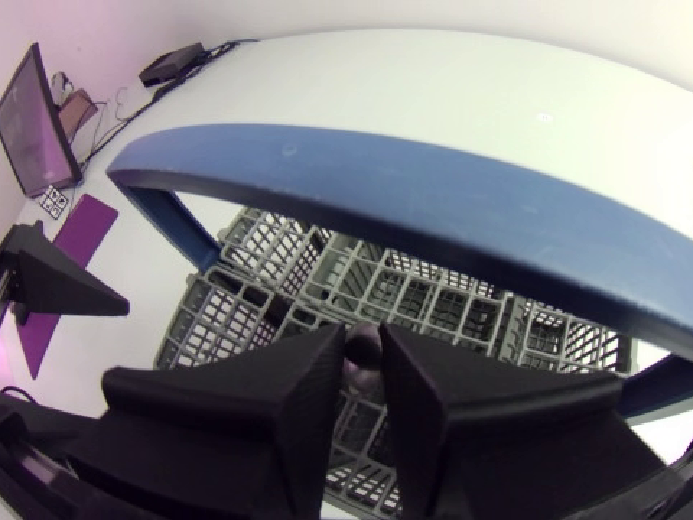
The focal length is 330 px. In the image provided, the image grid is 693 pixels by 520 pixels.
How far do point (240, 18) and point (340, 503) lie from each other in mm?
968

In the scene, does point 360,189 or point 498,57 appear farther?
point 498,57

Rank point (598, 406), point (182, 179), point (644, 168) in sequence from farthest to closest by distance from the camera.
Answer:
point (644, 168)
point (182, 179)
point (598, 406)

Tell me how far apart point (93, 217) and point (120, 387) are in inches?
25.56

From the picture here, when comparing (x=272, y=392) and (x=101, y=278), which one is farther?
(x=101, y=278)

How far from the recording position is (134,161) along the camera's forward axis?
3.15 inches

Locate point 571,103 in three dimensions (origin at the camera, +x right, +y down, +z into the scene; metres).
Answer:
(0.305, -0.212, 0.334)

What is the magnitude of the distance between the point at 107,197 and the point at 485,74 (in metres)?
0.70

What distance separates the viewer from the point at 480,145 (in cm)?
33.1

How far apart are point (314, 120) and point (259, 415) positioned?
1.473 feet

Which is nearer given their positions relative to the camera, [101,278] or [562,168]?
[562,168]

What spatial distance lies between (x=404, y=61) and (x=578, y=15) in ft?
1.15

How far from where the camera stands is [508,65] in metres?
0.40

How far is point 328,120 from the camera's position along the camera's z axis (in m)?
0.42

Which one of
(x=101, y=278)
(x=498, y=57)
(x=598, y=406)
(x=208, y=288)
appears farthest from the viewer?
(x=498, y=57)

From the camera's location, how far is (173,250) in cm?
37.2

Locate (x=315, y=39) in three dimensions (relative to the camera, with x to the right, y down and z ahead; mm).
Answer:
(-77, -487, 610)

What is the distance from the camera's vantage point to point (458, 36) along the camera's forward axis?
0.48 meters

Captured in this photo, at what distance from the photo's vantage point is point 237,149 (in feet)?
0.19

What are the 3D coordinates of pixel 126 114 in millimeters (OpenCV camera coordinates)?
(-662, -416, 743)

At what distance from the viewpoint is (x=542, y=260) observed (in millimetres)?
33

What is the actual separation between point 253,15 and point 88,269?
0.70 metres

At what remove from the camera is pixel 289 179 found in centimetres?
4.8
